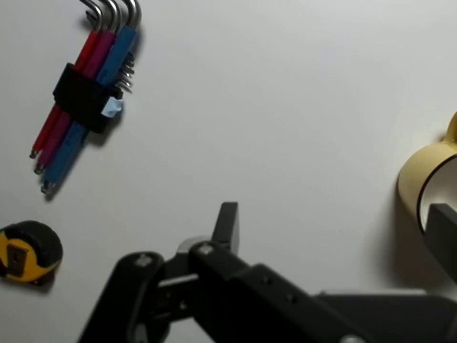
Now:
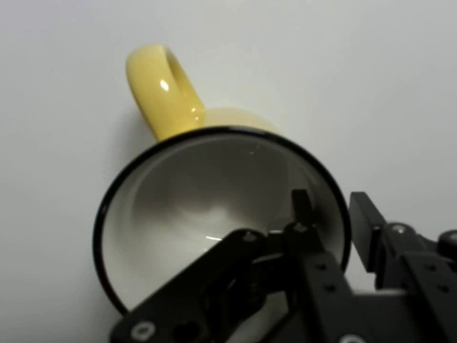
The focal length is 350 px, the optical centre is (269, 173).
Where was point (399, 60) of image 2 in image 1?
out of view
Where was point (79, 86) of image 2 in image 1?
[370, 169]
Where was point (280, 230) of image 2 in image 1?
on the gripper
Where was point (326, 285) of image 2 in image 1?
on the gripper
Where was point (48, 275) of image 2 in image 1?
[358, 276]
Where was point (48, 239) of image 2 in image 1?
[357, 254]
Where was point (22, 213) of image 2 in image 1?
[344, 241]
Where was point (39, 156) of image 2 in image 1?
[351, 209]
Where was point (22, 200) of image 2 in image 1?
[344, 234]
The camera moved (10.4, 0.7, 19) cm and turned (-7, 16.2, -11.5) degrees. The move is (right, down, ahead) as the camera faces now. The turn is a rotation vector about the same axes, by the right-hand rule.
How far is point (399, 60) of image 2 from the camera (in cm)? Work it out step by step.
Same point in image 1: out of view, so can't triangulate
Depth ≈ 20.1 cm
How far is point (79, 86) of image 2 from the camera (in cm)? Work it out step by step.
Same point in image 1: (370, 169)
Lens distortion: small
Corrected for the turn = (370, 169) rotated by (7, -16.2, 11.5) degrees = (272, 137)
Shift in x = 272 - 79 = 193 px
Pixels from centre = 272 - 269 = 3 px
Depth = (focal length * move right - pixels from centre * move ahead) / shift = (350 * 10.4 - 3 * 19) / 193 = (3640 - 57) / 193 = 3583 / 193 = 18.6 cm
